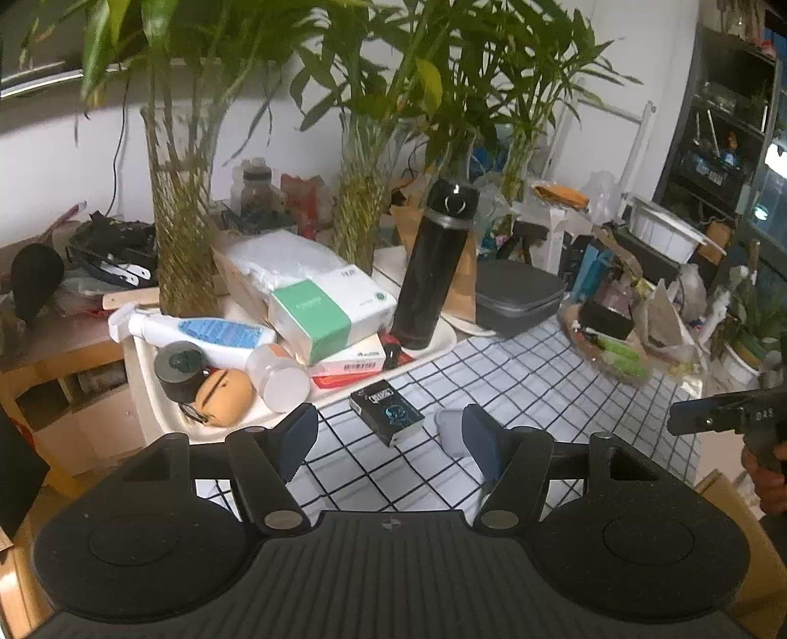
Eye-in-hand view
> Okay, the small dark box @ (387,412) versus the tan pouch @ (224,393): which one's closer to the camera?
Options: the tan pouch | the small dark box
the tan pouch
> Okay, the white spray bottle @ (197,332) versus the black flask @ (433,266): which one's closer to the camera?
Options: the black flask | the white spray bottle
the white spray bottle
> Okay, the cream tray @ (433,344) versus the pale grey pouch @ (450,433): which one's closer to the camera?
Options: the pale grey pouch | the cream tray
the pale grey pouch
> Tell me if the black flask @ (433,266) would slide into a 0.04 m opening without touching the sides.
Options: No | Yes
No
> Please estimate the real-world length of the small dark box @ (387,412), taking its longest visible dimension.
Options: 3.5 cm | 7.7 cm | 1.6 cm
7.7 cm
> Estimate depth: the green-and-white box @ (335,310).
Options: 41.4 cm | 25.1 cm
41.4 cm
